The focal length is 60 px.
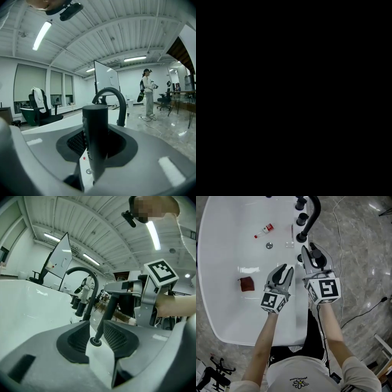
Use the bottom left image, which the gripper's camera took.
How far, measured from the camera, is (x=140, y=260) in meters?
2.213

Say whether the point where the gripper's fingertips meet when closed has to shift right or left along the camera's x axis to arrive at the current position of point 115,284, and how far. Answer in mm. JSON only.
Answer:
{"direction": "right", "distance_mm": 46}

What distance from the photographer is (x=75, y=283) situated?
13.273 ft

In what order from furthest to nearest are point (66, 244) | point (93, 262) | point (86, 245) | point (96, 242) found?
point (93, 262)
point (86, 245)
point (96, 242)
point (66, 244)

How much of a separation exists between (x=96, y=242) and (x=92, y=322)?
3.203 metres

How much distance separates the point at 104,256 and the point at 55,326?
11.967 ft

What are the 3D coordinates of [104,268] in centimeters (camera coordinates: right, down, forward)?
(50.4, -197.1, 432.1)

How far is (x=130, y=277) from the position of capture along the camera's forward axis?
9.846ft

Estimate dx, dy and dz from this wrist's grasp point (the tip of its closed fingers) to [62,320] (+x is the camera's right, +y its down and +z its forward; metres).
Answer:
(-0.175, 0.078, 0.132)

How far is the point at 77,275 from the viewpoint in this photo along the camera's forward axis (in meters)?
4.014

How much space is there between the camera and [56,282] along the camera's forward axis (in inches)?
126.73

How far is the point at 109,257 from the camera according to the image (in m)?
2.958

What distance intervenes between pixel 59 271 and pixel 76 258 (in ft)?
8.874

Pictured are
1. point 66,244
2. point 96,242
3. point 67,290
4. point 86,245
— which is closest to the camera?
point 66,244

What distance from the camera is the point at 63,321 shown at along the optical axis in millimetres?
236

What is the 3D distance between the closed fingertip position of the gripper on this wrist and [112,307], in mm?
73

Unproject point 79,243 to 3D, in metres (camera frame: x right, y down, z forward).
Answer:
(-0.919, -2.495, 2.231)

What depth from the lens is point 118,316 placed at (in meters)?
2.694

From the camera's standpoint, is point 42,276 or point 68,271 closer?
point 68,271

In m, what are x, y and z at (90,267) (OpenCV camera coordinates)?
(-0.586, -2.050, 4.115)

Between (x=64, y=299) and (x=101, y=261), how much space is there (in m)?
3.448

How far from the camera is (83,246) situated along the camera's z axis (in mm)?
2399

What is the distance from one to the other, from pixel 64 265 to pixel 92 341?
6.571ft

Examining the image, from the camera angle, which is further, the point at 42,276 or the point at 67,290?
the point at 67,290

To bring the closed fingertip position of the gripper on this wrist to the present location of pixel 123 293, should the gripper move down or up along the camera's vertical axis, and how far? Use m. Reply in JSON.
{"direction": "up", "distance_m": 0.052}

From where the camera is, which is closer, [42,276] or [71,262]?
[42,276]

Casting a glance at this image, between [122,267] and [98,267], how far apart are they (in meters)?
1.946
